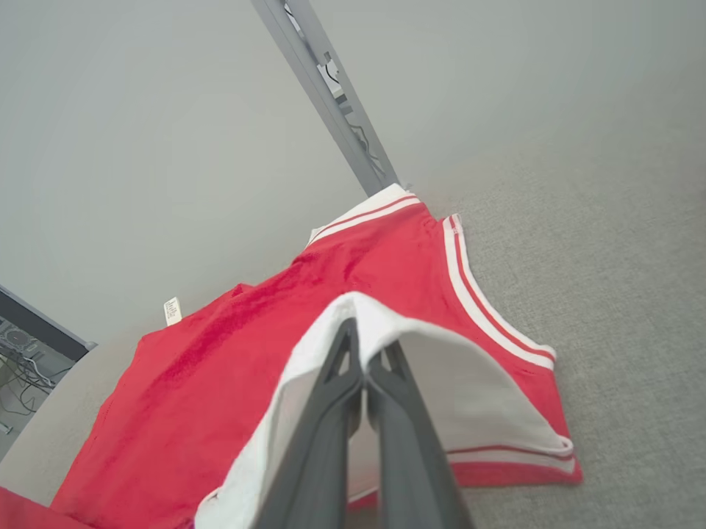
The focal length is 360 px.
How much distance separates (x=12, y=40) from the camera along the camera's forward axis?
59.7 centimetres

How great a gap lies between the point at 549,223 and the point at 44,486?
0.566 m

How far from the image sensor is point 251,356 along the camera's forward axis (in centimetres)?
29.8

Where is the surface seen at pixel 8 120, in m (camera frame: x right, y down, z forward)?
(-0.633, -0.266, 0.677)

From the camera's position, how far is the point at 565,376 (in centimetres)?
17.8

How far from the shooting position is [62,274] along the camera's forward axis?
90.3cm

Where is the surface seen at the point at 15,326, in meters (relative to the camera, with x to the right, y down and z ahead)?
(-1.259, 0.231, 1.332)

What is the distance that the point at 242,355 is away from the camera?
0.304 meters

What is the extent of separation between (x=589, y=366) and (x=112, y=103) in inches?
31.35

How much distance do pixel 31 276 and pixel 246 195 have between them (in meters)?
0.639

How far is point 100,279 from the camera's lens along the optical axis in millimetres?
907

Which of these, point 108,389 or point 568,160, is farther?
point 108,389

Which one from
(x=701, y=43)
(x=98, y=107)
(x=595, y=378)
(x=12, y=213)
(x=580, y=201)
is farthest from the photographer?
(x=12, y=213)

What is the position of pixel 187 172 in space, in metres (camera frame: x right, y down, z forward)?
(-0.322, -0.178, 0.728)

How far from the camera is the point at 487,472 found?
0.163 metres

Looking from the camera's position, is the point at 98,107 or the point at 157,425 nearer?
the point at 157,425

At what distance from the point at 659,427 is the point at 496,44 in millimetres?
596

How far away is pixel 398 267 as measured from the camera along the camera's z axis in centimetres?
29.3

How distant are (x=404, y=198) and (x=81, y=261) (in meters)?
0.878

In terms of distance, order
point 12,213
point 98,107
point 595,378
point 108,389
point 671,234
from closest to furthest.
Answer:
point 595,378 → point 671,234 → point 108,389 → point 98,107 → point 12,213

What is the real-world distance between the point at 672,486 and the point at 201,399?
0.304 m

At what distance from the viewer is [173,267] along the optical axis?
0.871m

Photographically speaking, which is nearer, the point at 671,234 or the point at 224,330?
the point at 671,234
